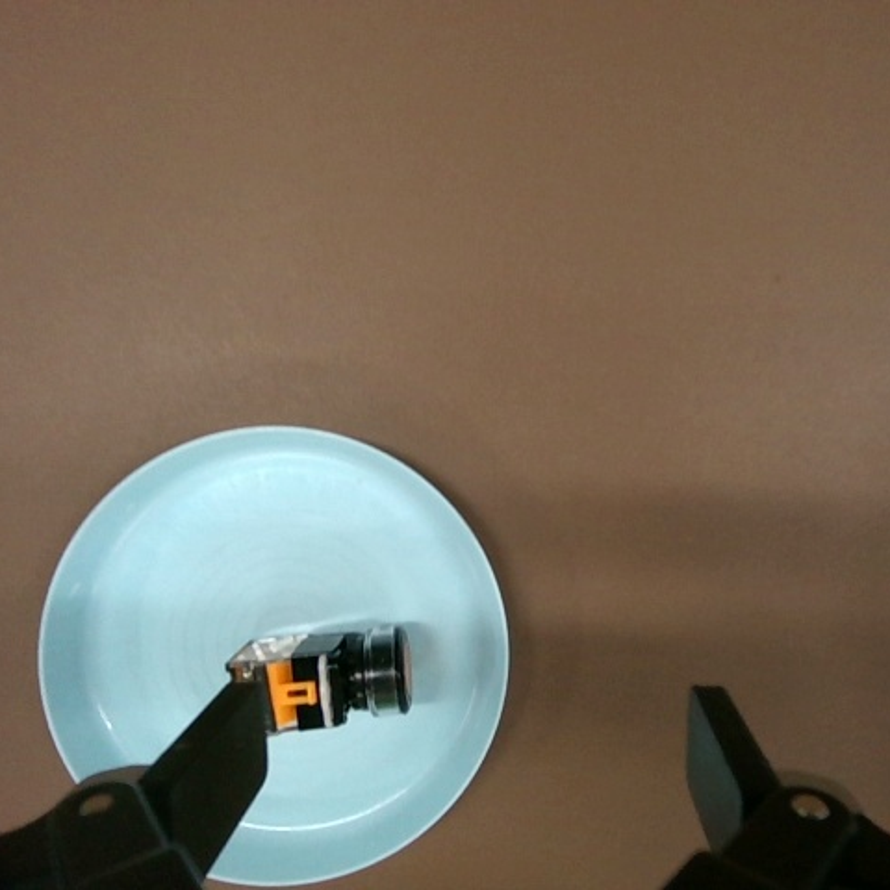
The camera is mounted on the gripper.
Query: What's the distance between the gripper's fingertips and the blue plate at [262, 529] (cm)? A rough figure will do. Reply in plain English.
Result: The blue plate at [262, 529] lies roughly 17 cm from the fingertips.
